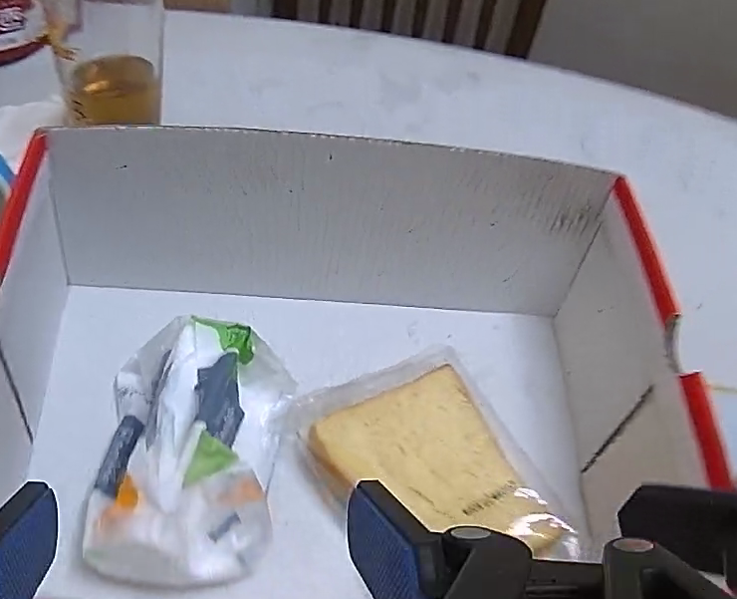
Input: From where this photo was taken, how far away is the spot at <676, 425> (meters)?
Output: 0.279
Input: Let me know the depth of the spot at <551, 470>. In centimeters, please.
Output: 36.0
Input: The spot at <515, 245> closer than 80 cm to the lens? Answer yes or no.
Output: Yes
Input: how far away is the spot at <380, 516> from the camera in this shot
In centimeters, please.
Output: 12.2
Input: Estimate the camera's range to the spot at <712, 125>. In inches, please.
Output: 24.1
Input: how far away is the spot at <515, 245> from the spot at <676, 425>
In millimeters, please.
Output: 135
